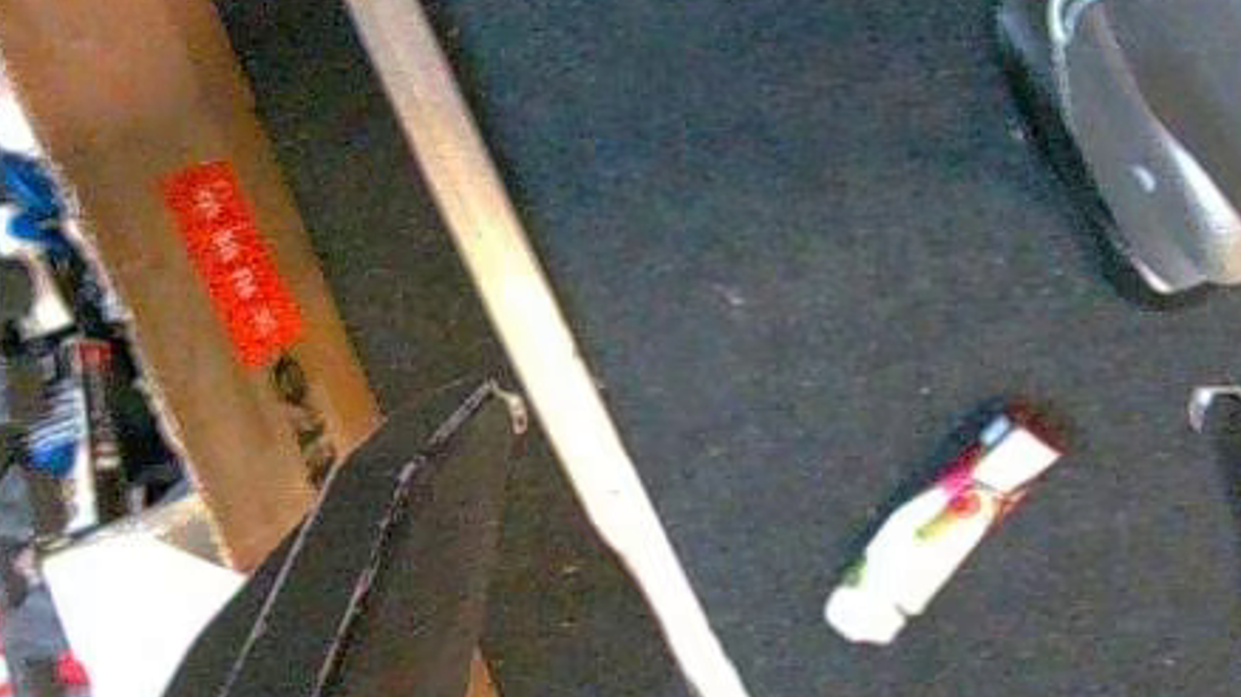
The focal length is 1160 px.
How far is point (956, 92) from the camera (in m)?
0.594
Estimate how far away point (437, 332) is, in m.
0.633
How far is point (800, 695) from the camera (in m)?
0.663
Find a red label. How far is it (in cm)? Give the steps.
Location: (250, 296)
Opposite edges: (190, 170), (277, 352)
Span in the image = √((277 - 190)² + (352 - 170)²) = 202 px
Actual span ≈ 9.1 cm
Distance from the camera = focal length · actual span / span in the image = 1160 · 9.1 / 202 = 52.3 cm
